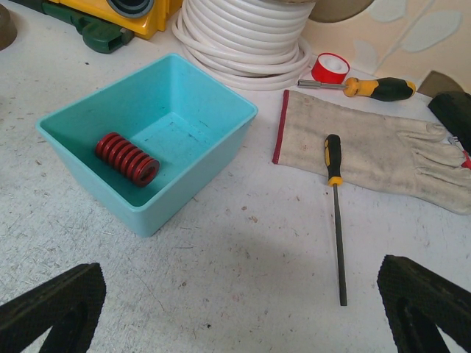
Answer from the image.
- Horizontal alignment with the teal bin located at (182, 117) requires moving which way, left or right?
- Left, no doubt.
- What's the distance between the gripper's fingertips and the red spring located at (113, 148)? Measure in centimeters.
- 19.6 centimetres.
- How far does the camera sit from the teal bin located at (182, 117)? Measure in centimeters.
- It's 32.4 centimetres away.
